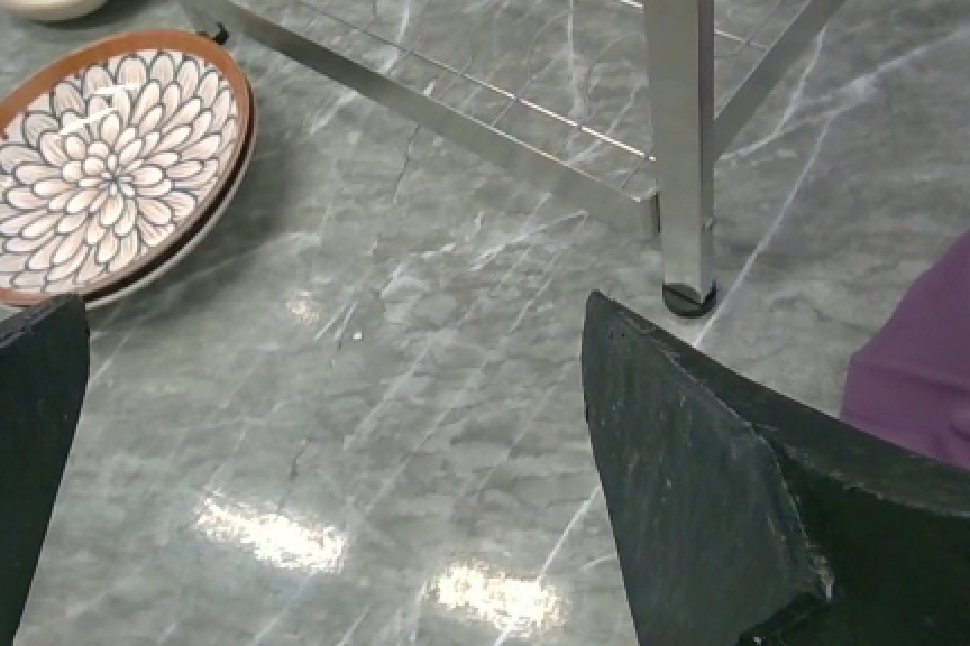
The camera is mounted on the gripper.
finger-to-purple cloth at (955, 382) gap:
11.4 in
